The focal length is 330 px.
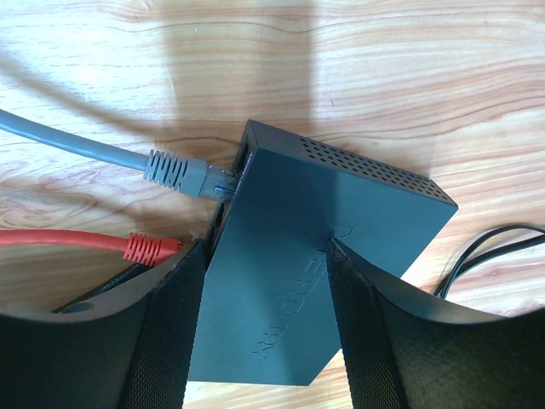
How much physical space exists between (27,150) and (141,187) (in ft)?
0.14

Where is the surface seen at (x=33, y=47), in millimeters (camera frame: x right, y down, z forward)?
(-78, -52, 108)

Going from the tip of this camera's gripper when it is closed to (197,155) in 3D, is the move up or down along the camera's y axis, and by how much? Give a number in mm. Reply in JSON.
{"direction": "up", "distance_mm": 40}

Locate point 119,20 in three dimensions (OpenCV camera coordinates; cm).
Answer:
(-4.9, -6.0, 10.7)

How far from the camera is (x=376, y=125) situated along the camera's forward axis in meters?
0.15

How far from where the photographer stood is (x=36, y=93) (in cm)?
11.6

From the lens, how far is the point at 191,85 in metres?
0.12

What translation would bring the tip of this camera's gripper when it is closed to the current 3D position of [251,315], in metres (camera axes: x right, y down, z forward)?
(-0.008, 0.037, 0.020)

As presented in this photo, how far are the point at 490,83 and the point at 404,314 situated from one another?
0.413ft

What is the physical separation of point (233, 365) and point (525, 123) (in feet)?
0.66

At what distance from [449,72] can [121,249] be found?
161 mm

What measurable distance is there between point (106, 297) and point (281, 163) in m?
0.07

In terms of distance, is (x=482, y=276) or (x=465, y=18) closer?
(x=465, y=18)

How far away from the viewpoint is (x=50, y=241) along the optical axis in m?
0.14

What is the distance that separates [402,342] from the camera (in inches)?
2.67

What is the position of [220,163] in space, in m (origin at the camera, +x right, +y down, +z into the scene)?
(-0.021, -0.017, 0.144)

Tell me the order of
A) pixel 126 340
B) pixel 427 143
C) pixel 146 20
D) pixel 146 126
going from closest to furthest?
pixel 126 340 < pixel 146 20 < pixel 146 126 < pixel 427 143

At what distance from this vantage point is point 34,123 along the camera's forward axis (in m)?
0.11

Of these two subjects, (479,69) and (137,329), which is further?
(479,69)

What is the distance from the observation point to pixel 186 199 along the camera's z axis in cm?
15.2

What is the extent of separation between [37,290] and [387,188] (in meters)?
0.18

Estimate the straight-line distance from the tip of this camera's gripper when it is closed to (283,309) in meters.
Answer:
0.04

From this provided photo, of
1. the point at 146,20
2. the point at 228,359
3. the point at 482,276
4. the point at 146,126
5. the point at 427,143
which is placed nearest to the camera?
the point at 146,20

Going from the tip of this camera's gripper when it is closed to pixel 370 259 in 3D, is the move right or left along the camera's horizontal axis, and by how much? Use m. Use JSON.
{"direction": "right", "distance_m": 0.050}

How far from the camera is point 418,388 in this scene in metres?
0.07

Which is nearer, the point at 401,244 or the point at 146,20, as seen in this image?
the point at 146,20

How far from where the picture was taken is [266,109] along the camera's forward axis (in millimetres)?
133
